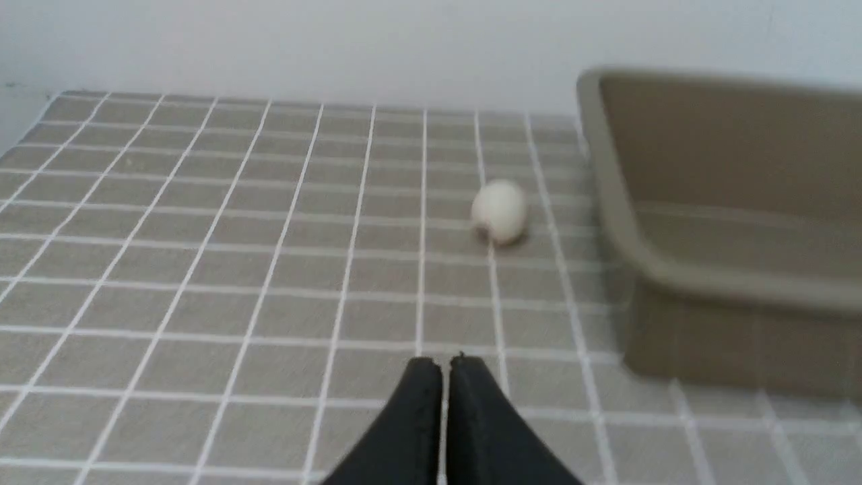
Measured side to side, is the ball larger than 6.7 centimeters?
Nope
Tell me the distance from the viewpoint to the ball.
About 41.3 centimeters
Along the viewing direction, how far away is the box?
About 30.8 centimeters
